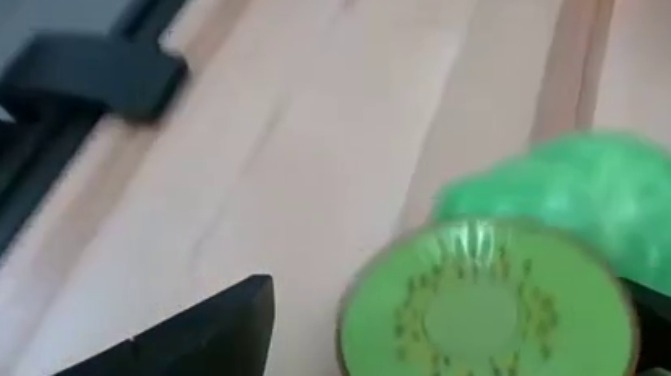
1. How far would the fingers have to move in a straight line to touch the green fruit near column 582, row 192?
about 3.7 centimeters
